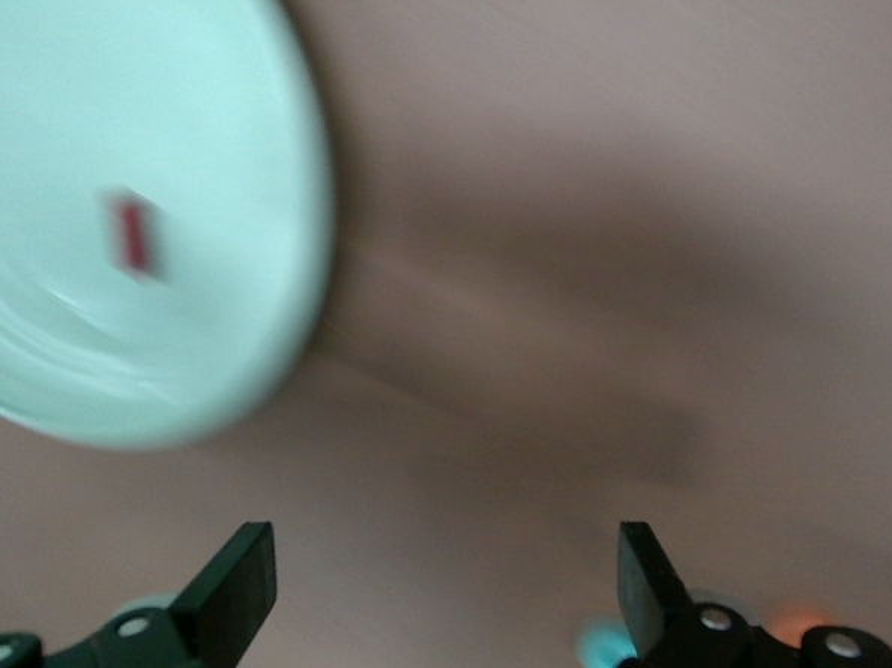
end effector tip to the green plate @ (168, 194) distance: 14.4 centimetres
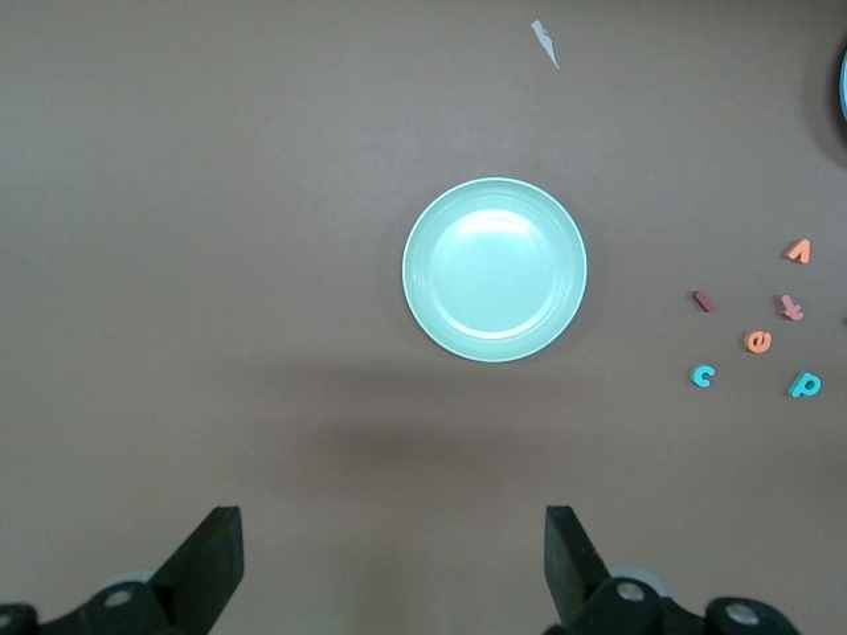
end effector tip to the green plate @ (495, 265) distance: 43.2 centimetres
